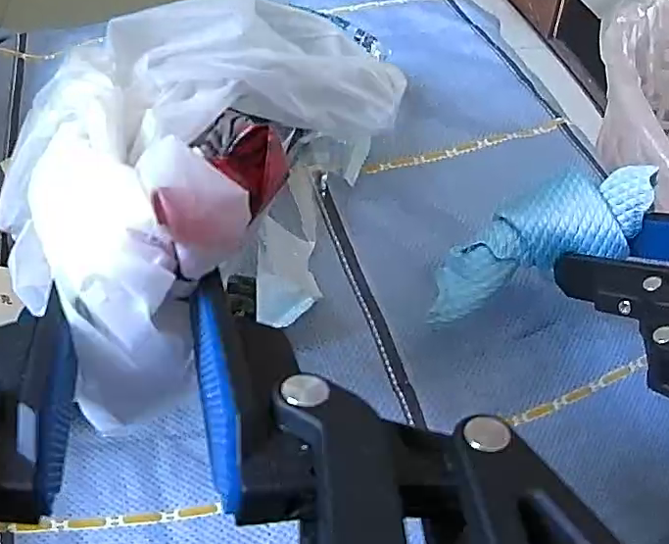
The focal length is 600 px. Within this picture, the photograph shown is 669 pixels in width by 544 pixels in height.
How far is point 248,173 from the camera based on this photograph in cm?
12.1

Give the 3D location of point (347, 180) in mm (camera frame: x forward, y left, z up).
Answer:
(290, -6, 43)

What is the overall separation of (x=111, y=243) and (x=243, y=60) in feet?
0.17

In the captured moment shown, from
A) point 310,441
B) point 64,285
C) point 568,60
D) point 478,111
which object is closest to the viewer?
point 310,441

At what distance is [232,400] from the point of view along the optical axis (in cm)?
8.5

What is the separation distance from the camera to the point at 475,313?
274 mm

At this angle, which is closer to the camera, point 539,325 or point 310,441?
point 310,441

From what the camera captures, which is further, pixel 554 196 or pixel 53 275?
pixel 554 196

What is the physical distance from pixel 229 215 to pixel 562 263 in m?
0.15

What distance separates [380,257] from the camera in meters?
0.29

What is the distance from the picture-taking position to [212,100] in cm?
12.0

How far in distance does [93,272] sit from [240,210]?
0.03 metres

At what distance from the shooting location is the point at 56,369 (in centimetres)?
8.5

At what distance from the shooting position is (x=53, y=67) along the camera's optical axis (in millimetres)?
353

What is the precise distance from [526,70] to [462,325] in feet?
0.68

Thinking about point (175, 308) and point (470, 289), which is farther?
point (470, 289)

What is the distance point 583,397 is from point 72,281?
0.746 ft

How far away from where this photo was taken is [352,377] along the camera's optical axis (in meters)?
0.25

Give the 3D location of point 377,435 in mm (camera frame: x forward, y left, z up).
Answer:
(79, -7, -22)

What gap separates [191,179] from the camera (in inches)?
4.20

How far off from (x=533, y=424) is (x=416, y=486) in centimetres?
18.6

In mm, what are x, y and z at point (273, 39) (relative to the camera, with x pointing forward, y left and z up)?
(133, 13, 54)

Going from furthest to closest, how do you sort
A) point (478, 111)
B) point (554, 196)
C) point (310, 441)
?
point (478, 111)
point (554, 196)
point (310, 441)
